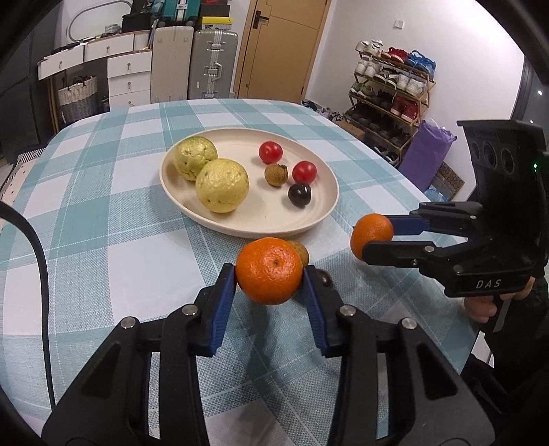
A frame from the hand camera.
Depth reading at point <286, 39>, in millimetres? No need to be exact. 1790
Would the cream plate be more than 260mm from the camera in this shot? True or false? False.
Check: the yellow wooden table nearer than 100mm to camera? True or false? No yellow wooden table in this image.
